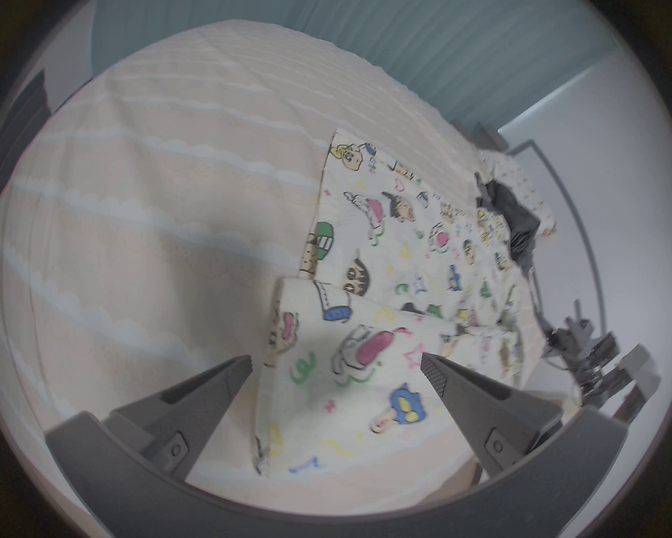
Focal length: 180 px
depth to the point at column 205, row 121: 13 cm
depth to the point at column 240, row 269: 11 cm
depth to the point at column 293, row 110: 19 cm
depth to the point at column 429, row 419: 14 cm
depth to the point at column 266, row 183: 14 cm
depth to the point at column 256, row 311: 11 cm
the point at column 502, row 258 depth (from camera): 34 cm
